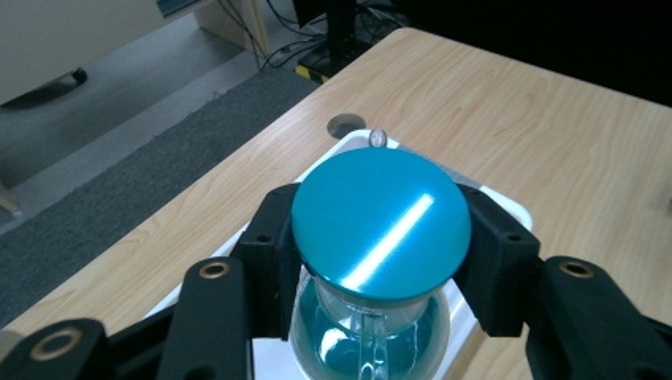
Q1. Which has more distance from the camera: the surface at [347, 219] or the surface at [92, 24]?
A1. the surface at [92, 24]

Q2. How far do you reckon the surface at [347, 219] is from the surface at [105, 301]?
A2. 341 millimeters

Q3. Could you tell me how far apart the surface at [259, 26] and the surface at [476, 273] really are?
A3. 1694 millimeters

